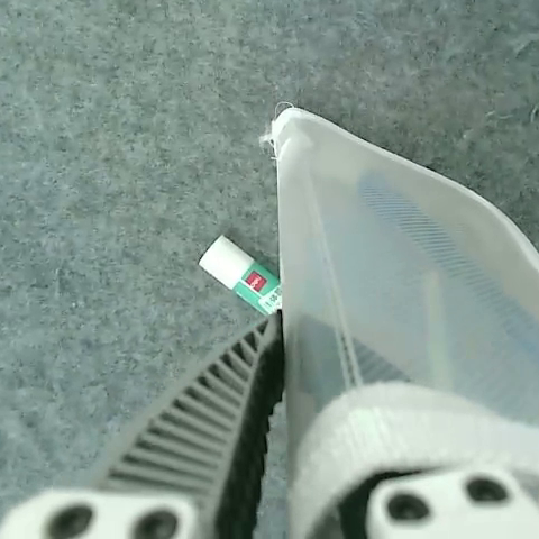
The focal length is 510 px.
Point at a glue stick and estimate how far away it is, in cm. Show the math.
Location: (241, 276)
Opposite edges: (233, 290), (255, 262)
Span in the image = sqrt((255 - 233)**2 + (290 - 262)**2) = 36 px
Actual span ~ 1.8 cm
Depth = focal length * actual span / span in the image = 510 * 1.8 / 36 = 25.5 cm
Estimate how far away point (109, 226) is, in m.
0.262
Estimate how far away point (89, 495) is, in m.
0.074
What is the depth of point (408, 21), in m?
0.275
